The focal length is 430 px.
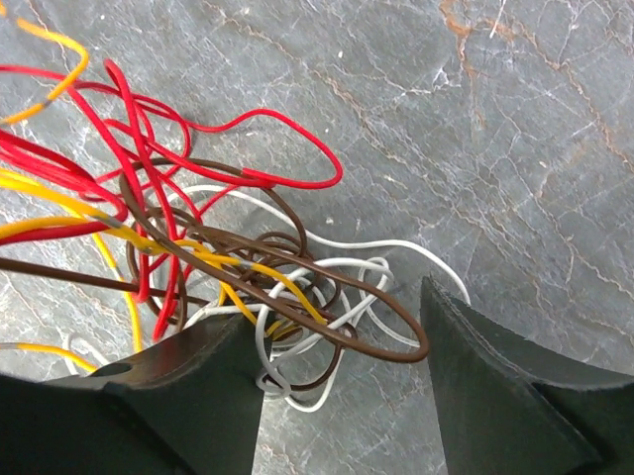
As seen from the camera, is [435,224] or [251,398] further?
[435,224]

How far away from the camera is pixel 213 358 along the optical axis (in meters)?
0.084

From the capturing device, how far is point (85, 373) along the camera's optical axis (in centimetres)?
17.2

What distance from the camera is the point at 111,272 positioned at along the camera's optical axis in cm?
17.1

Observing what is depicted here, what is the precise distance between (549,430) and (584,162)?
13.6cm

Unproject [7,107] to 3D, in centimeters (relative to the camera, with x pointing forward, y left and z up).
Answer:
(17.4, 11.9, 5.0)

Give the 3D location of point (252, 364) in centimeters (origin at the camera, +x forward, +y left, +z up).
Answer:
(11.3, 1.7, -3.3)

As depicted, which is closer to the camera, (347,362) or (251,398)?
(251,398)

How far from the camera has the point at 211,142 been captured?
0.166m

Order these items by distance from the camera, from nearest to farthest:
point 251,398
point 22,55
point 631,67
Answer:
point 251,398 → point 631,67 → point 22,55

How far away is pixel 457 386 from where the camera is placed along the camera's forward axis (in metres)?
0.097

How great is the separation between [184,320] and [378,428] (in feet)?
0.276

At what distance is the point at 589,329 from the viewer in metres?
0.153

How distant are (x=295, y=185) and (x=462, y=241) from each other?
6.6 centimetres

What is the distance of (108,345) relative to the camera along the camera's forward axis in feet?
0.561

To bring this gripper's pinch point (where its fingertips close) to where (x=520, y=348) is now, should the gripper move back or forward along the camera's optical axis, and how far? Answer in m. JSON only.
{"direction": "back", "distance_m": 0.067}

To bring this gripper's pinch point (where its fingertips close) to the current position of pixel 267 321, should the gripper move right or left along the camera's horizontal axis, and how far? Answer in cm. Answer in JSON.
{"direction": "left", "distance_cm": 2.5}

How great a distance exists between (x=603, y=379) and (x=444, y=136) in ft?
0.374

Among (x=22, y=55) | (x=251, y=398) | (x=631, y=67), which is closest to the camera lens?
(x=251, y=398)

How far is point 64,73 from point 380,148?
0.411 ft

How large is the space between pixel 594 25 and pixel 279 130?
12.5 cm

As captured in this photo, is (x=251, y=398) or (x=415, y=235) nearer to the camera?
(x=251, y=398)

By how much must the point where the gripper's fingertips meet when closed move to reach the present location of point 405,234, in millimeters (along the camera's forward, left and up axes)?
(11, -23, 19)

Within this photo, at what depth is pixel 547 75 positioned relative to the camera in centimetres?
15.4

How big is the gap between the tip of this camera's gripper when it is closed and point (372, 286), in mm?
16

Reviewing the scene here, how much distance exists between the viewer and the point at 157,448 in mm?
62

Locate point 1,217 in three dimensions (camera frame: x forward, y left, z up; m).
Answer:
(0.175, 0.121, 0.008)
